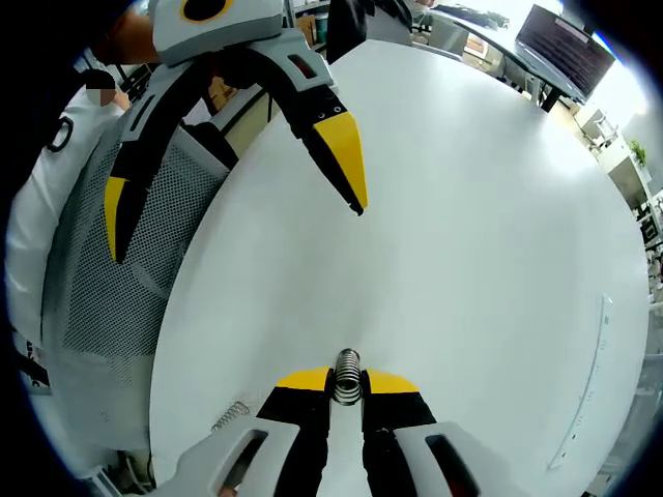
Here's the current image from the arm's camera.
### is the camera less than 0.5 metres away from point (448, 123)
Yes

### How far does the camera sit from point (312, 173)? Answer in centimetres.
20.6 centimetres

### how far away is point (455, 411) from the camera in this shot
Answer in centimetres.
14.6 centimetres

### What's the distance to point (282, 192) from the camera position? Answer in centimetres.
20.2 centimetres

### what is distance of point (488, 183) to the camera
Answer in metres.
0.198 metres

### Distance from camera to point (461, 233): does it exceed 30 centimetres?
No

